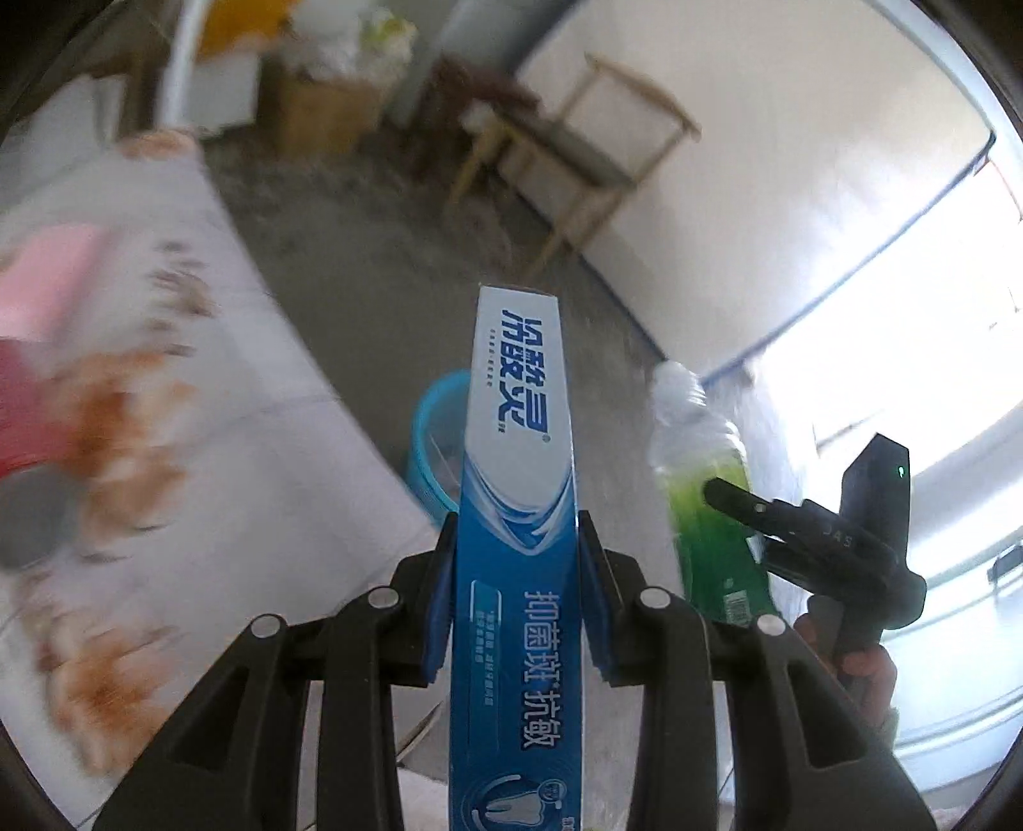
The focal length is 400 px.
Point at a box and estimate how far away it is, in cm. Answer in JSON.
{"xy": [516, 685], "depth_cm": 8.1}
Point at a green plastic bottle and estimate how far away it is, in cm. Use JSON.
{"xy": [694, 445], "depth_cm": 24.6}
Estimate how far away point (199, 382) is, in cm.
15.0
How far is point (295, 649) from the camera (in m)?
0.064
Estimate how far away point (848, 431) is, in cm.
187.1
